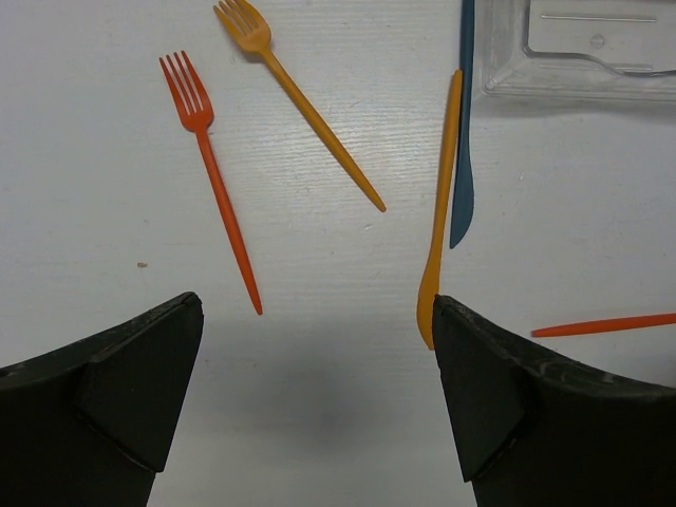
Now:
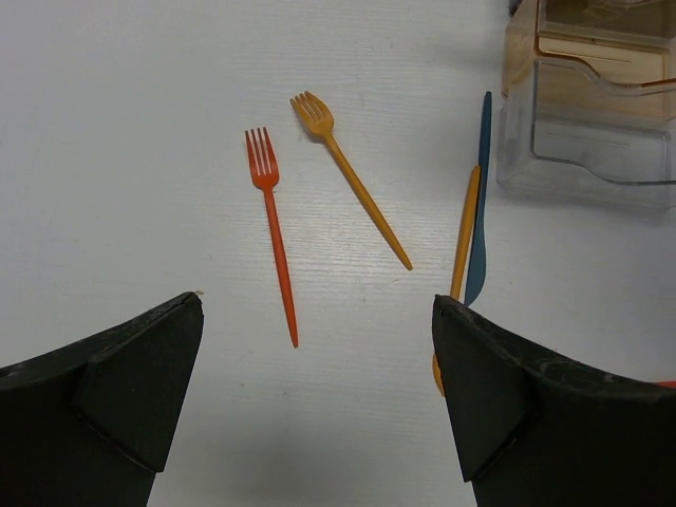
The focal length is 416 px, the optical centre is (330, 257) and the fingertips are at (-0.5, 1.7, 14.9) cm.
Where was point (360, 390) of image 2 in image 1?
[338, 353]
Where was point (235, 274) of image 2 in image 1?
[178, 238]
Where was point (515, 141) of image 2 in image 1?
[506, 32]
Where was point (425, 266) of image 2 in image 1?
[401, 205]
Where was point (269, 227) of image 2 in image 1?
[209, 179]
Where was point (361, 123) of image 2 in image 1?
[308, 29]
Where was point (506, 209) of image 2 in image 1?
[496, 123]
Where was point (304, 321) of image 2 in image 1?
[266, 284]
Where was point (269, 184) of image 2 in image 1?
[203, 124]
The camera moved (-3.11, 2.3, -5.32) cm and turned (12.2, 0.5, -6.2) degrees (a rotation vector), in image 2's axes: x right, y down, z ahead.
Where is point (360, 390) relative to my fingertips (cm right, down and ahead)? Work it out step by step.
Match in image 1: (338, 353)
Lens distortion: small
Corrected for the turn = (338, 353) rotated by (-12.2, -0.5, 6.2) degrees = (319, 453)
Parallax in y = 453 - 390 = 63 px
Pixels from centre = 453 - 257 = 196 px
Depth = (focal length * move down - pixels from centre * move ahead) / parallax = (416 * 2.3 - 196 * (-5.32)) / 63 = (956.8 - (-1042.72)) / 63 = 1999.52 / 63 = 31.7 cm
Right of the camera = (x - centre x) * depth / focal length = (360 - 330) * 31.7 / 416 = 2.3 cm
Down from the camera = (y - centre y) * depth / focal length = (390 - 257) * 31.7 / 416 = 10.1 cm
Offset = (right, down, depth) - fingertips = (2.3, 10.1, 31.7) - (-0.5, 1.7, 14.9) = (2.8, 8.4, 16.8) cm
Would the fingertips close on that exact spot? no
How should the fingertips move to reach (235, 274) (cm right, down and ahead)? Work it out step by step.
Match in image 1: (178, 238)
Lens distortion: small
Corrected for the turn = (178, 238) rotated by (-12.2, -0.5, 6.2) degrees = (171, 310)
Parallax in x = 171 - 235 = -64 px
Pixels from centre = 171 - 330 = -159 px
Depth = (focal length * move right - pixels from centre * move ahead) / parallax = (416 * (-3.11) - (-159) * (-5.32)) / (-64) = (-1293.76 - 845.88) / (-64) = -2139.64 / (-64) = 33.4 cm
Right of the camera = (x - centre x) * depth / focal length = (235 - 330) * 33.4 / 416 = -7.6 cm
Down from the camera = (y - centre y) * depth / focal length = (274 - 257) * 33.4 / 416 = 1.4 cm
Offset = (right, down, depth) - fingertips = (-7.6, 1.4, 33.4) - (-0.5, 1.7, 14.9) = (-7.1, -0.3, 18.5) cm
Would the fingertips close on that exact spot? no
